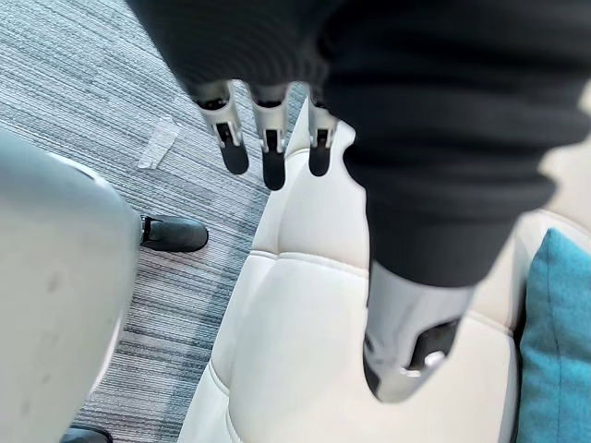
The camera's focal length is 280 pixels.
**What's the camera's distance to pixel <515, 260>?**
14 inches

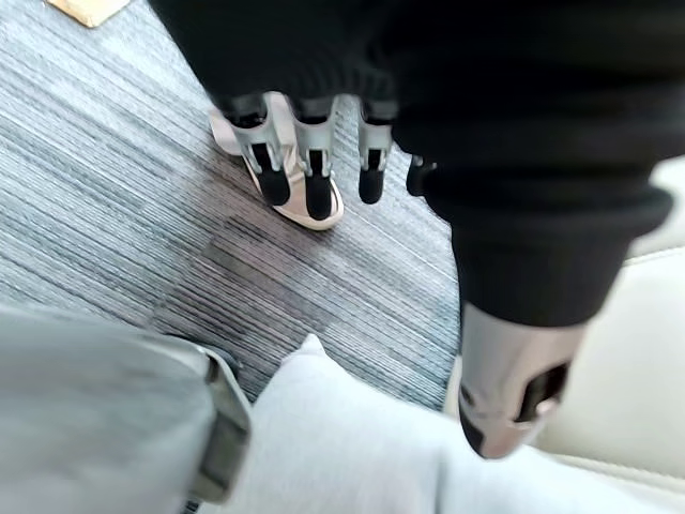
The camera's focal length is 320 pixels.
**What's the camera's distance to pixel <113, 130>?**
19 inches

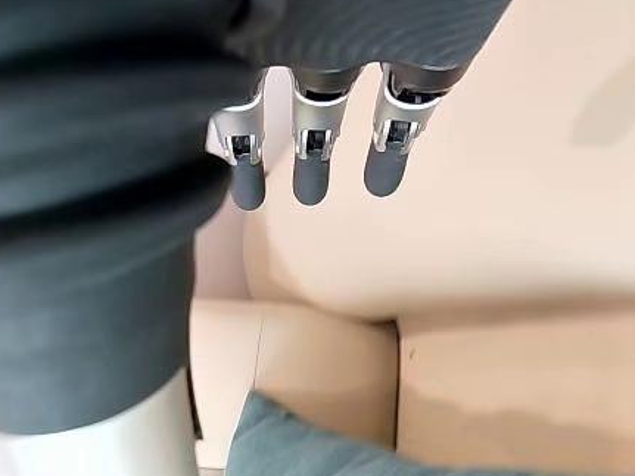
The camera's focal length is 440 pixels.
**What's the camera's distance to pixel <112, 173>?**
2 inches

